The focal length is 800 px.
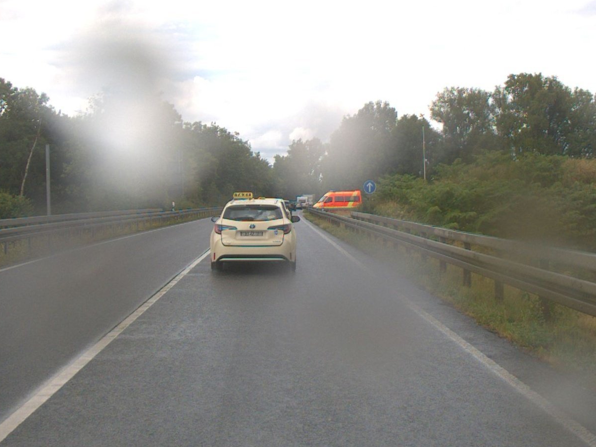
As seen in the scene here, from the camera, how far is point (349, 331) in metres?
9.25

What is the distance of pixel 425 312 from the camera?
10.8m

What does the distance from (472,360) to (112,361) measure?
337 centimetres

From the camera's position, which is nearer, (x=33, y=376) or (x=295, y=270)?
(x=33, y=376)

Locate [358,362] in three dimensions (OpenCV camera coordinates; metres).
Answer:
(0.56, 1.24, 7.56)

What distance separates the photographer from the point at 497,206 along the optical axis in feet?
86.6

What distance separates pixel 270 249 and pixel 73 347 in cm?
754

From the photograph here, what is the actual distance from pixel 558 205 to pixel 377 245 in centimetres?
1208

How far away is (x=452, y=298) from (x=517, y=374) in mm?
5008

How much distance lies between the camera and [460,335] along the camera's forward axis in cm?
890

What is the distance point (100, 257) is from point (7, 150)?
47.7 metres

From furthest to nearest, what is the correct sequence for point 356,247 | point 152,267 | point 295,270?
point 356,247, point 152,267, point 295,270

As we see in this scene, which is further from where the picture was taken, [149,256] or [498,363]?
[149,256]

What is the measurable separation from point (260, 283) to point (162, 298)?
250 centimetres

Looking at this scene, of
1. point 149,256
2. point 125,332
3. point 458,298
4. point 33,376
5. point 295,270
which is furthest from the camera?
point 149,256

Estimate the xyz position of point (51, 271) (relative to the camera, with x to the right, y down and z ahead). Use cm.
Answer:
(-500, 93, 1618)

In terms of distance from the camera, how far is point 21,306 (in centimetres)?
1106

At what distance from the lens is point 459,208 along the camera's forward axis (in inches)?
1046

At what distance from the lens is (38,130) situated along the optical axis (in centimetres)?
7198

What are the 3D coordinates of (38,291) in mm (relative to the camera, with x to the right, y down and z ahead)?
(-4150, 1040, 12760)

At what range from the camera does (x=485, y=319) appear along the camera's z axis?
33.2ft

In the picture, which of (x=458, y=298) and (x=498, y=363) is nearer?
(x=498, y=363)

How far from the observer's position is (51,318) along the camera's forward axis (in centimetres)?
1012
